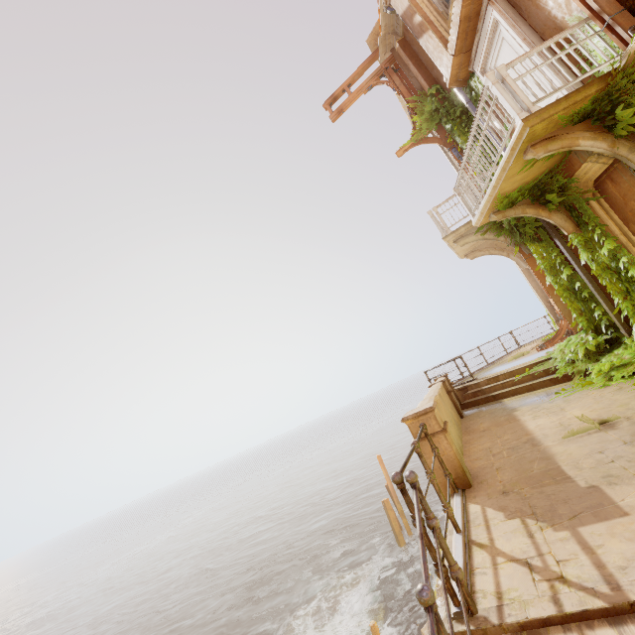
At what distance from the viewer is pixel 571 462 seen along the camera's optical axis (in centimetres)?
391

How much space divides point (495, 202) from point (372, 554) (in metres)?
24.5

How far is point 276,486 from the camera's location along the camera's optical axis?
69250 millimetres

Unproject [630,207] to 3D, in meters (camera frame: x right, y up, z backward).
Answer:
(6.13, 2.15, -6.22)

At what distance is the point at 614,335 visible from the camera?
765 centimetres

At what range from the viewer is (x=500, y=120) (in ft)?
28.3

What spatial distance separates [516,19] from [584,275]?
5752mm

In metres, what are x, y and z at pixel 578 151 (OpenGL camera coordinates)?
(5.19, 3.30, -6.30)

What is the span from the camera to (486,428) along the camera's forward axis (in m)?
7.11

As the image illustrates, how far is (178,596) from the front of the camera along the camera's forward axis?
101 ft

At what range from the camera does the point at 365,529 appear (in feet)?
88.3

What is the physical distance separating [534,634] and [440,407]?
452 centimetres

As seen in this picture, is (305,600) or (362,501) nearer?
(305,600)

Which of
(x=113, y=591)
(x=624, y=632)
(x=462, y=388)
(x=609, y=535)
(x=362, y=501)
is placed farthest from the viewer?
(x=113, y=591)

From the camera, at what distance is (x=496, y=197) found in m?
7.05

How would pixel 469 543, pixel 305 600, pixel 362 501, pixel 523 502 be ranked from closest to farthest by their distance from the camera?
1. pixel 469 543
2. pixel 523 502
3. pixel 305 600
4. pixel 362 501

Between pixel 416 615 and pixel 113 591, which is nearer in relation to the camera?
pixel 416 615

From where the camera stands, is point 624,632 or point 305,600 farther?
point 305,600

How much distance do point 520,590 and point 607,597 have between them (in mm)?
553

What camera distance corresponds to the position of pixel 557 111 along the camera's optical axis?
16.3ft

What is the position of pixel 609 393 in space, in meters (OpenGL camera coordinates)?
(5.30, -1.38, -5.76)

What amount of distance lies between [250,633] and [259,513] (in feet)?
111

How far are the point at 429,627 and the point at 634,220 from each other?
8.13 meters
